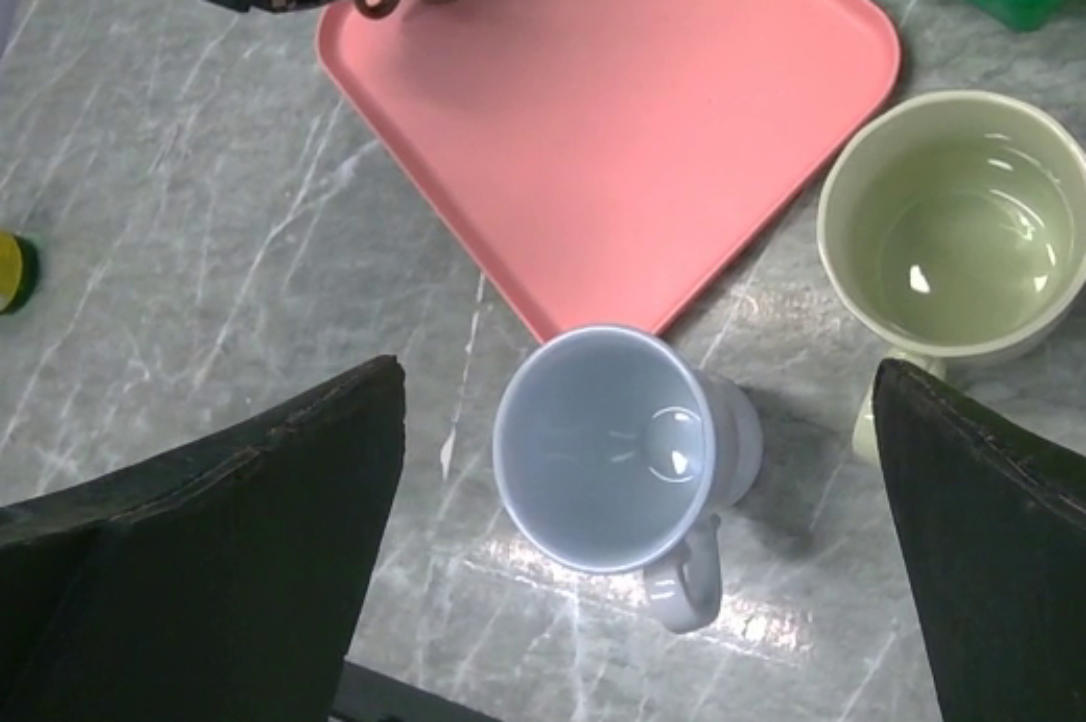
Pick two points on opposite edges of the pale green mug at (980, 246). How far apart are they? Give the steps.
Physical span ≈ 8.9 cm
Opposite edges: (873, 120), (1051, 330)
Span in pixels = sqrt((1051 - 873)^2 + (330 - 120)^2) = 275 px
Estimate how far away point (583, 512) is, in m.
0.307
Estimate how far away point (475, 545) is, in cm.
40.8
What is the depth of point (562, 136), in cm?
42.9
